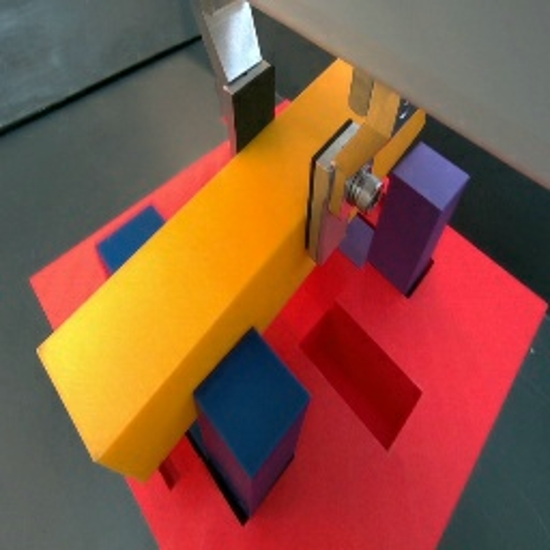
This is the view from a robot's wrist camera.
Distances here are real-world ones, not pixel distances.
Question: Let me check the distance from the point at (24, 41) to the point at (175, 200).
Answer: 27 centimetres

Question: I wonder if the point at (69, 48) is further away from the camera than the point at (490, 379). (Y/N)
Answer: Y

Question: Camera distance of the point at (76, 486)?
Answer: Estimated at 20 centimetres.

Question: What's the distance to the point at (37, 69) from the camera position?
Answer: Depth: 36 centimetres.

